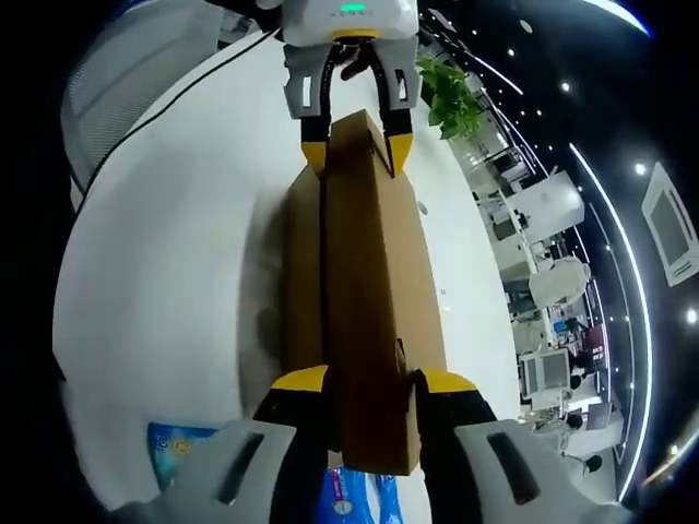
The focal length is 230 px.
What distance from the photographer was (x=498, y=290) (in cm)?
78.5

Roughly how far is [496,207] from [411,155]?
4.222 metres

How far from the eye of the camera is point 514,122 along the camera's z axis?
451.7 centimetres

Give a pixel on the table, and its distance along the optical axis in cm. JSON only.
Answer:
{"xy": [175, 251], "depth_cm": 16.1}

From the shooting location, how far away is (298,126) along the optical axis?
341mm

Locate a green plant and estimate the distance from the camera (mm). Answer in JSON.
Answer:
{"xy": [453, 93], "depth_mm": 564}

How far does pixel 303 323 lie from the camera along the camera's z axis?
163 millimetres

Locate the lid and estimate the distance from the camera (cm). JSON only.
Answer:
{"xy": [366, 284], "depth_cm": 12.5}

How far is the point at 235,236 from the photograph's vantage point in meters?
0.212

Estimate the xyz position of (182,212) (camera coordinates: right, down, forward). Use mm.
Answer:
(-188, -56, 175)

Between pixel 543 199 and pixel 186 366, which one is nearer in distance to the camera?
pixel 186 366

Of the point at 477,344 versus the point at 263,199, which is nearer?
the point at 263,199

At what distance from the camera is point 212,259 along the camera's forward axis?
18.8 centimetres

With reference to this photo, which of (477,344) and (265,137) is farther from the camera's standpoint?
(477,344)

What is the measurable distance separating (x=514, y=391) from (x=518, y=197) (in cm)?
582.9

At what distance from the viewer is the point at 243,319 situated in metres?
0.191

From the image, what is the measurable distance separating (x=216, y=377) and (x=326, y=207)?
0.567 ft

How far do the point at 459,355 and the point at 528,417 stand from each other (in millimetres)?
3839

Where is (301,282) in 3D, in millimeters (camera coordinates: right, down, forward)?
(-52, 12, 180)

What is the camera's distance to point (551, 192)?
4.128 meters
